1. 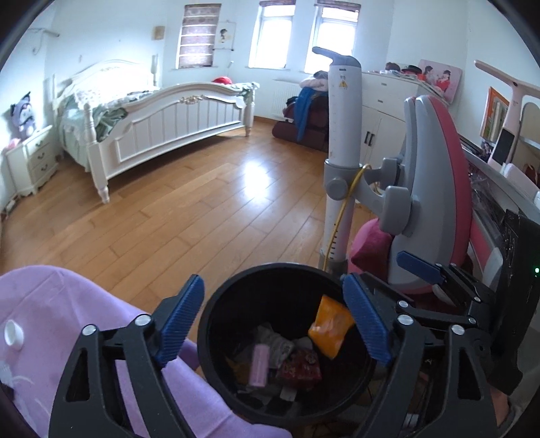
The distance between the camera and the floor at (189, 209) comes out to 1.149 m.
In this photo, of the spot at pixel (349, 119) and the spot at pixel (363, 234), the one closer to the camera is the spot at pixel (349, 119).
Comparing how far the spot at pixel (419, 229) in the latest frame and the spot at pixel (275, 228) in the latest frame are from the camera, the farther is the spot at pixel (275, 228) in the latest frame.
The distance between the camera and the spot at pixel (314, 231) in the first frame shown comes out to 1.139 m.
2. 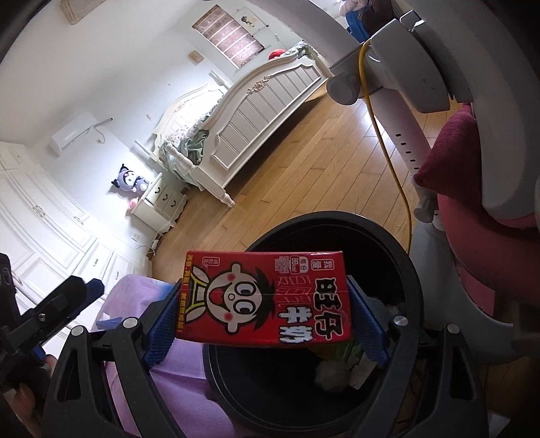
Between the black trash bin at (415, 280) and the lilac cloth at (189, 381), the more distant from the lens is the lilac cloth.
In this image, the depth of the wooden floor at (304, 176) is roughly 1.196 m.
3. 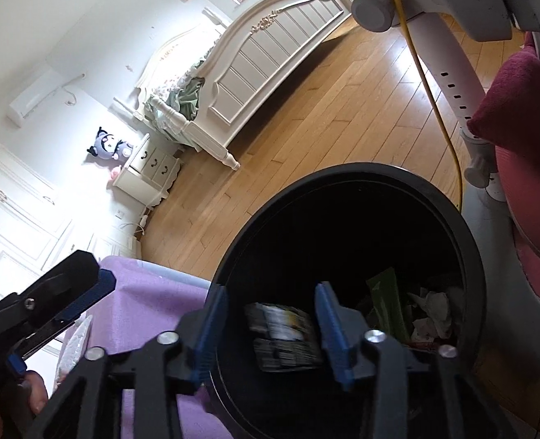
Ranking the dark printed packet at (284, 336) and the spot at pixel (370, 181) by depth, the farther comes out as the dark printed packet at (284, 336).
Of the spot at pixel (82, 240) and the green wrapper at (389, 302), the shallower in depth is the green wrapper at (389, 302).
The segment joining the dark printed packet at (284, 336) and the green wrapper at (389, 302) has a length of 0.188 m.
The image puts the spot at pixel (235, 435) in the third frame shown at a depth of 0.152 m.
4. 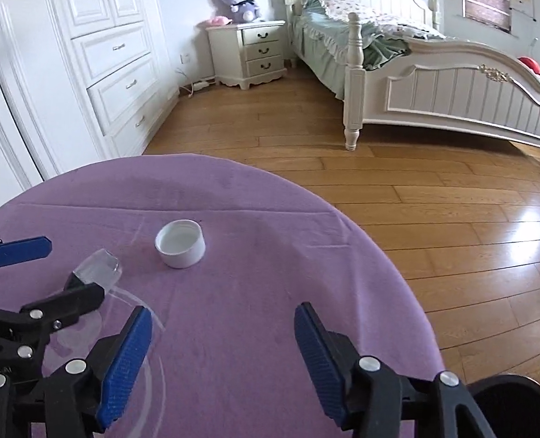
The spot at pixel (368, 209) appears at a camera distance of 1.068 m.
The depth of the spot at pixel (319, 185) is 1.196 m.
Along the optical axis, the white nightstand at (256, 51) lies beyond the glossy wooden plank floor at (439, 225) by 1.214 m.
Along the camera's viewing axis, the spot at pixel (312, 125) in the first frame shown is 2.169 m out.
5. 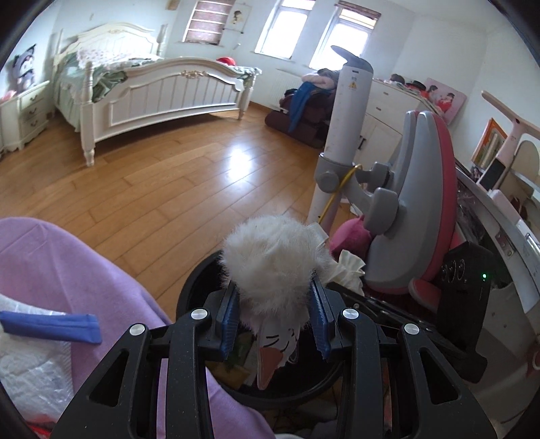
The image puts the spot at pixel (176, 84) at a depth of 1.222 m.
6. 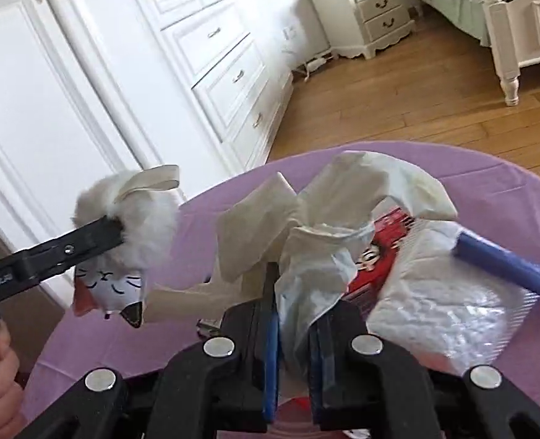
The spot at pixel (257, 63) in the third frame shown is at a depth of 1.440 m.
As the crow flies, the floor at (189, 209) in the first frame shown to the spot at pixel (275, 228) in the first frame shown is 0.511 m.
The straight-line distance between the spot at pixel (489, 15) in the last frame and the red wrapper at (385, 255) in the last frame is 1.333 m.
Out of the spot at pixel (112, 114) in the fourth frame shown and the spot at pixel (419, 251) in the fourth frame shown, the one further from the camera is the spot at pixel (112, 114) in the fourth frame shown.
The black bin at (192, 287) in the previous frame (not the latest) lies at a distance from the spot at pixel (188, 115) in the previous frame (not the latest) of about 1.817 m.
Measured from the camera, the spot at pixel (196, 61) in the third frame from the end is 2.300 m away.
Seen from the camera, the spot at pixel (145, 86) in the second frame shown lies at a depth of 2.511 m.
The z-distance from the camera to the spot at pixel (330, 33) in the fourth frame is 1.406 m.
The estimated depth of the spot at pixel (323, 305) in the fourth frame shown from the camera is 0.167 m.
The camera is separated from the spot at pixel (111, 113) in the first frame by 0.887 m.
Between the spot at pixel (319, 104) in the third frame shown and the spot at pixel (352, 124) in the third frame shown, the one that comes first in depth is the spot at pixel (352, 124) in the third frame shown.
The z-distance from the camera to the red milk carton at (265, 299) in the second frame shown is 0.097 m.
